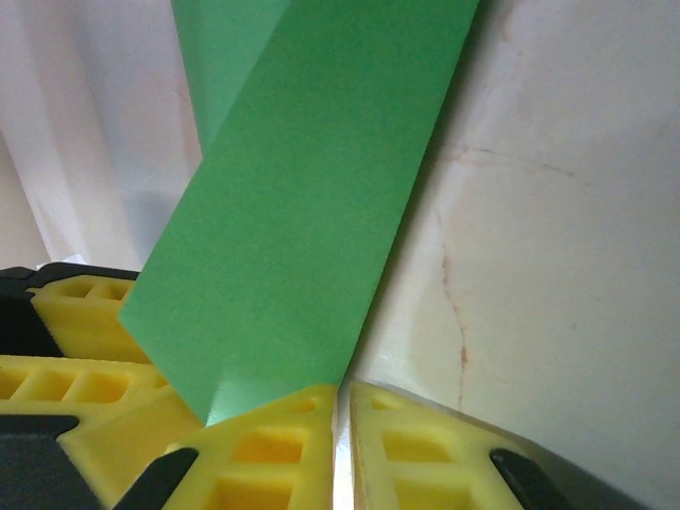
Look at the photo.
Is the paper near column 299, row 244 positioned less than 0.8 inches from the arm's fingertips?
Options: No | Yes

No

